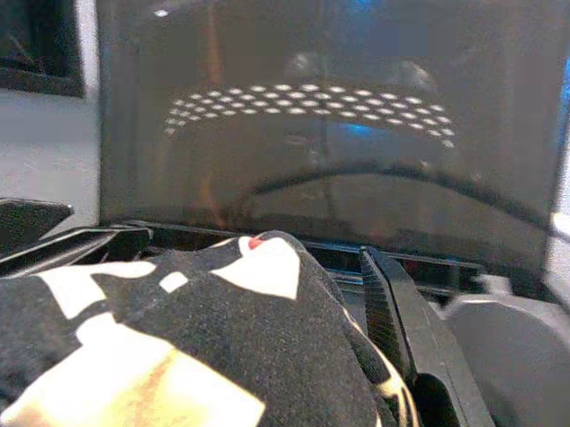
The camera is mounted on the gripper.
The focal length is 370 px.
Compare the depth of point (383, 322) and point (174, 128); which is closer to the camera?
Point (383, 322)

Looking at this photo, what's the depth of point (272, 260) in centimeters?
~7 cm

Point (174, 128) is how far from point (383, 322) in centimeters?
~33 cm

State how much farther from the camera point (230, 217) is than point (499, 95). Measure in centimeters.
~9 cm

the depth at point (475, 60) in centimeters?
~27 cm

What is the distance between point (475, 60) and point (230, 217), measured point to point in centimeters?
~25 cm

